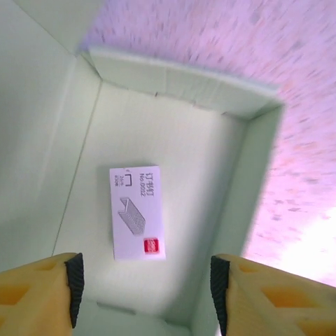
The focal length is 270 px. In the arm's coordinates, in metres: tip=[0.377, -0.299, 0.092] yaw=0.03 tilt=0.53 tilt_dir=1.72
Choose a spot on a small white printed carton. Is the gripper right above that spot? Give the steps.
Small white printed carton: at (136, 222)
Going straight down, the gripper lands at: (154, 232)
Gap right in the picture ≈ -0.010 m
Gap up in the picture ≈ 0.006 m
Picture right, in the arm's axes = (cos(yaw), sin(yaw)) = (cos(0.03), sin(0.03)) = (1.000, 0.030)
Picture up, in the arm's axes = (-sin(yaw), cos(yaw)) = (-0.030, 1.000)
Move = gap right × picture right + gap up × picture up = -0.010 × (1.000, 0.030) + 0.006 × (-0.030, 1.000) = (-0.010, 0.006) m
Goal = tip + move = (0.377, -0.299) + (-0.010, 0.006) = (0.367, -0.293) m
Length of the move = √((-0.010)² + 0.006²) = 0.012 m
Lined up (within 0.02 m)? 0.012 < 0.02, so yes
